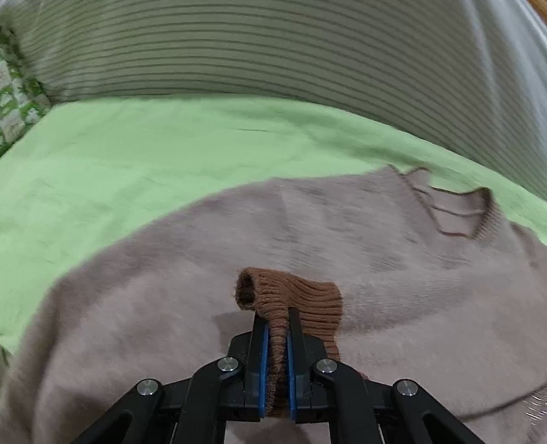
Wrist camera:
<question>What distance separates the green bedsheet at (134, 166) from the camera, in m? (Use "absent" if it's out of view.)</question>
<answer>approx. 0.185 m</answer>
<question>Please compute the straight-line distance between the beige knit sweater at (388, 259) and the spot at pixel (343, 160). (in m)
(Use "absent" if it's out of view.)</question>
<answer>approx. 0.088 m</answer>
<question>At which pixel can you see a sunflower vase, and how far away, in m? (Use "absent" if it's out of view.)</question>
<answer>absent</answer>
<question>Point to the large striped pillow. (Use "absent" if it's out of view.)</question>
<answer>(240, 34)</answer>
